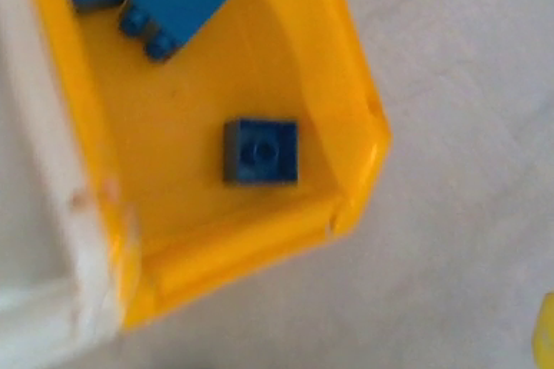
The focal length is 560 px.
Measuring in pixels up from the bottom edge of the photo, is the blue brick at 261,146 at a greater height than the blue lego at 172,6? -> No.
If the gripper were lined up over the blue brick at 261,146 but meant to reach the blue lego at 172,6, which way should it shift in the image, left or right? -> Left.
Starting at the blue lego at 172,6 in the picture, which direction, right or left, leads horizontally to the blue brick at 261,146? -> Right.
